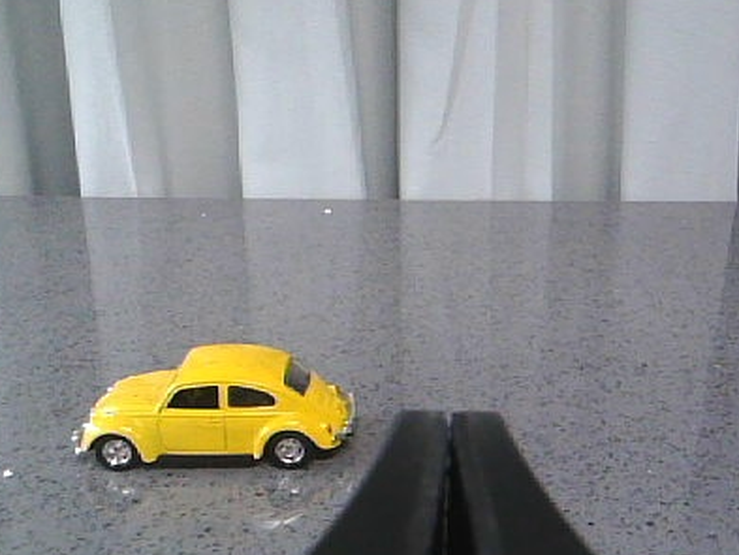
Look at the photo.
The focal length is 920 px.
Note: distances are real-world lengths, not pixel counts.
direct distance the spot at pixel [345, 352]–the spot at pixel [645, 367] = 15.3 cm
which farther the yellow beetle @ [215, 407] or the spot at pixel [465, 473] = The yellow beetle @ [215, 407]
Distance (the spot at pixel [108, 311], the yellow beetle @ [215, 407]) = 19.1 cm
